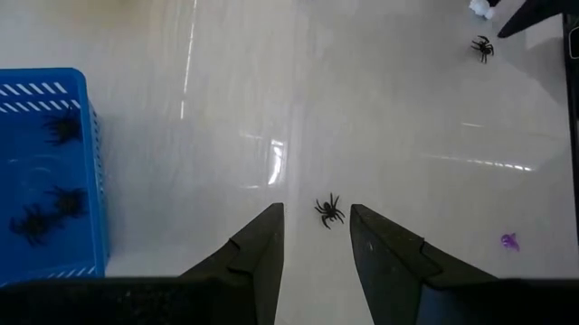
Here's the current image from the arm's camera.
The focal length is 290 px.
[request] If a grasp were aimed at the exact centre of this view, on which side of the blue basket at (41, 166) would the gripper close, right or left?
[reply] Right.
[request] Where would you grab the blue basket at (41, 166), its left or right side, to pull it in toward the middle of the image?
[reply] Right.
